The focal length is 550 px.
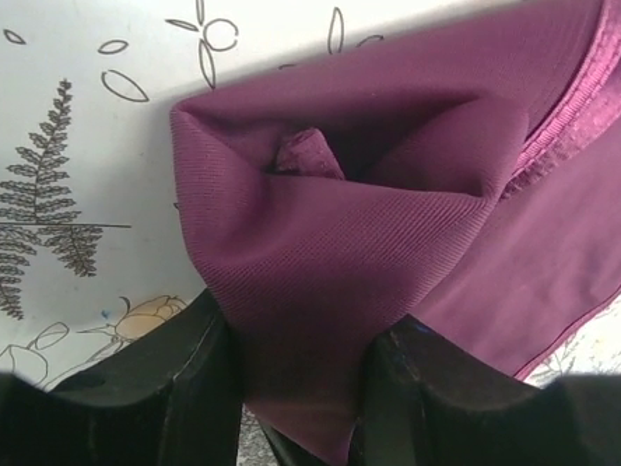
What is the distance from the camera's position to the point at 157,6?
0.10 m

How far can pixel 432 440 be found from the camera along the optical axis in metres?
0.06

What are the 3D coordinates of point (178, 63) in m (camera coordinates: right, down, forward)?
(-0.025, -0.033, 0.104)

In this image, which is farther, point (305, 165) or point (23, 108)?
point (305, 165)

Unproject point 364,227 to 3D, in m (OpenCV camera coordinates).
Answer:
(0.011, -0.001, 0.111)

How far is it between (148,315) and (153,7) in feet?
0.27

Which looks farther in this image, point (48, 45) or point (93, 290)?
point (93, 290)

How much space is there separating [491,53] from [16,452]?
0.401ft

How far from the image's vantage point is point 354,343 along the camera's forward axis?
0.12 meters

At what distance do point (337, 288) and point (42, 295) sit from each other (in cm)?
7.0

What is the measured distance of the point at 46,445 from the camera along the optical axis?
0.04 metres

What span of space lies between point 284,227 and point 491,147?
0.160 feet

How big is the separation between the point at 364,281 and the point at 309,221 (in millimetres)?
16

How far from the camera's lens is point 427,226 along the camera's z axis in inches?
4.36

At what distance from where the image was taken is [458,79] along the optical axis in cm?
12.5

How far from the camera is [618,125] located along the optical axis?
18.3 centimetres

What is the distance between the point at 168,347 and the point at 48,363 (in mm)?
70

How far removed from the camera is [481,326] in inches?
9.14

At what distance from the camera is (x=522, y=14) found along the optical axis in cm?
12.7

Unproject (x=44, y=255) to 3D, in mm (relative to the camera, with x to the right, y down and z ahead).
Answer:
(-59, 5, 120)

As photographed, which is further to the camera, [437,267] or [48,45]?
[437,267]
